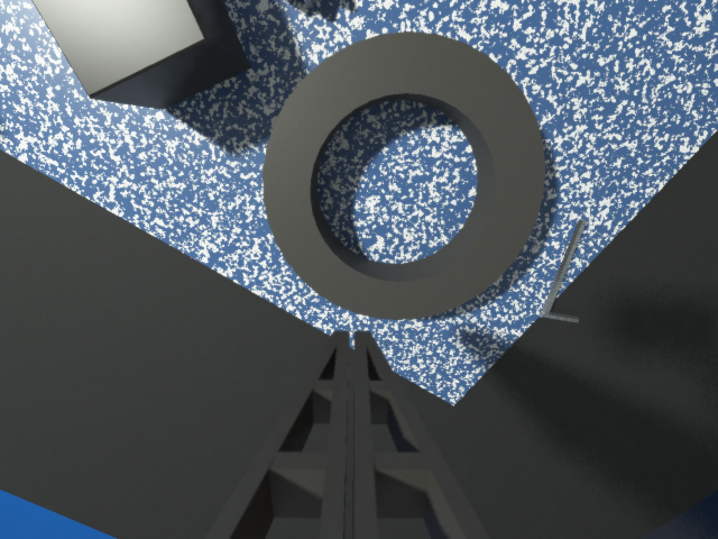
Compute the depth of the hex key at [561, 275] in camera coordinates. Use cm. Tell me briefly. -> It's 17.4 centimeters away.
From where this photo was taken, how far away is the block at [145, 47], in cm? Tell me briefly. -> Around 10.6 centimeters.
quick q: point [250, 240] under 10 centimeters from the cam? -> No
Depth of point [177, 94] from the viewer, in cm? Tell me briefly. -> I'd say 14.1 centimeters.
